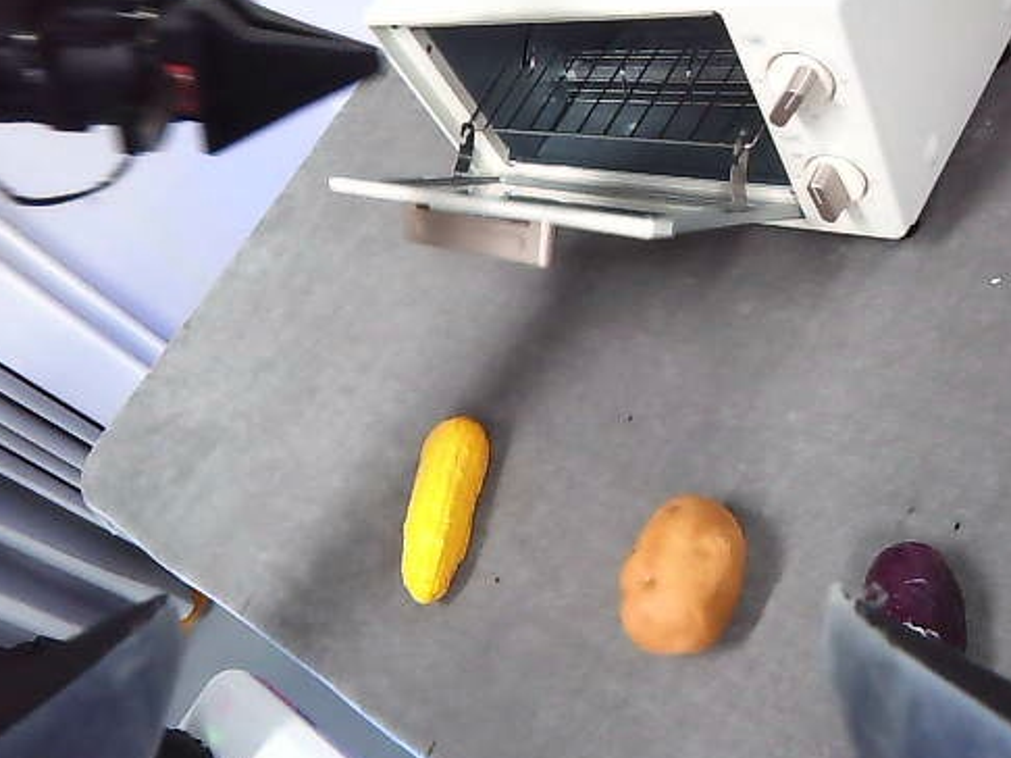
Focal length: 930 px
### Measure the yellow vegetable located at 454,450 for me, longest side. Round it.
It's about 13 cm long.

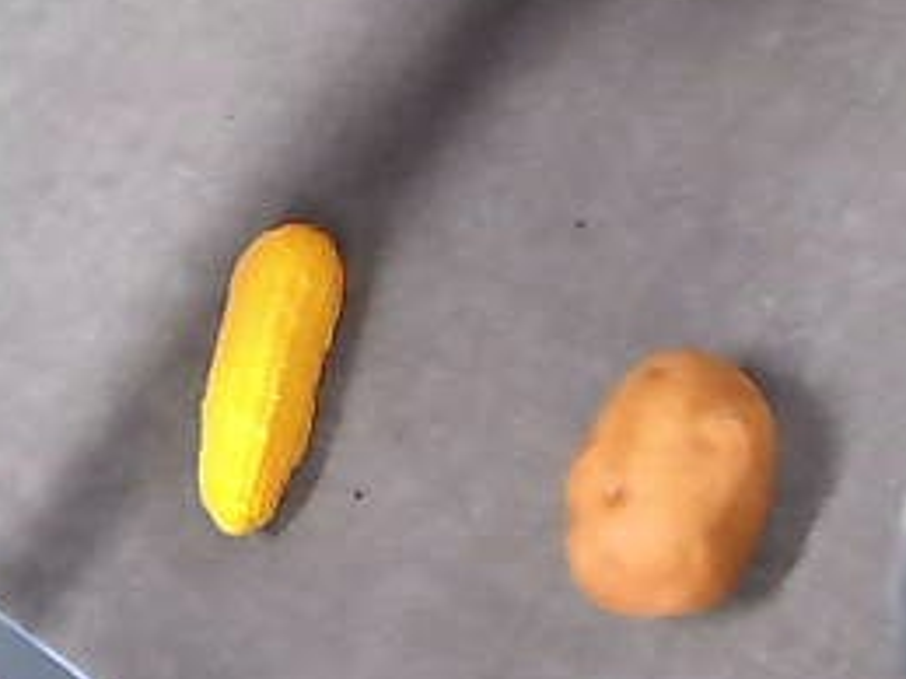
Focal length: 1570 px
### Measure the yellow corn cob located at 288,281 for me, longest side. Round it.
It's about 13 cm long.

